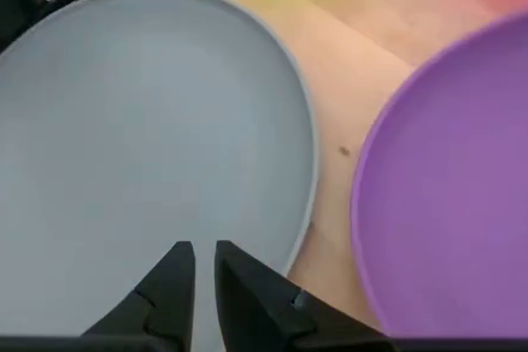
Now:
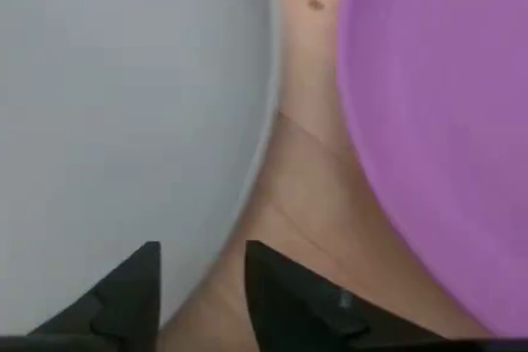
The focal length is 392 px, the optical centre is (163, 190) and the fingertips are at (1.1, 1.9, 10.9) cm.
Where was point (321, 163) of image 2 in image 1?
[336, 266]
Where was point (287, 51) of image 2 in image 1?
[321, 180]
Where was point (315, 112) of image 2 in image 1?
[336, 229]
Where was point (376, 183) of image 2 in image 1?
[368, 284]
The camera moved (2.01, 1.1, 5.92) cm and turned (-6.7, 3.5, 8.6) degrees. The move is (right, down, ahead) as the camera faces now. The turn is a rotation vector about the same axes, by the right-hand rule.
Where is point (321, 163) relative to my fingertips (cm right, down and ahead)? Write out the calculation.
Same point in image 1: (336, 266)
Lens distortion: small
With the camera's turn undone = (336, 266) rotated by (6.7, -3.5, -8.6) degrees = (312, 194)
Shift in y = 194 - 163 = 31 px
Pixels from centre = 194 - 190 = 4 px
Depth = (focal length * move down - pixels from centre * move ahead) / shift = (392 * 1.1 - 4 * 5.92) / 31 = (431.2 - 23.68) / 31 = 407.52 / 31 = 13.1 cm
Right of the camera = (x - centre x) * depth / focal length = (321 - 163) * 13.1 / 392 = 5.3 cm
Down from the camera = (y - centre y) * depth / focal length = (163 - 190) * 13.1 / 392 = -0.9 cm
From the fingertips = (right, down, depth) - fingertips = (5.3, -0.9, 13.1) - (1.1, 1.9, 10.9) = (4.2, -2.8, 2.2) cm
Between the fingers? no
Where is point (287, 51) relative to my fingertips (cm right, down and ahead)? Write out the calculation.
Same point in image 1: (321, 180)
Lens distortion: small
With the camera's turn undone = (321, 180) rotated by (6.7, -3.5, -8.6) degrees = (289, 113)
Shift in y = 113 - 51 = 62 px
Pixels from centre = 113 - 190 = -77 px
Depth = (focal length * move down - pixels from centre * move ahead) / shift = (392 * 1.1 - (-77) * 5.92) / 62 = (431.2 - (-455.84)) / 62 = 887.04 / 62 = 14.3 cm
Right of the camera = (x - centre x) * depth / focal length = (287 - 163) * 14.3 / 392 = 4.5 cm
Down from the camera = (y - centre y) * depth / focal length = (51 - 190) * 14.3 / 392 = -5.1 cm
From the fingertips = (right, down, depth) - fingertips = (4.5, -5.1, 14.3) - (1.1, 1.9, 10.9) = (3.4, -7.0, 3.4) cm
Between the fingers? no
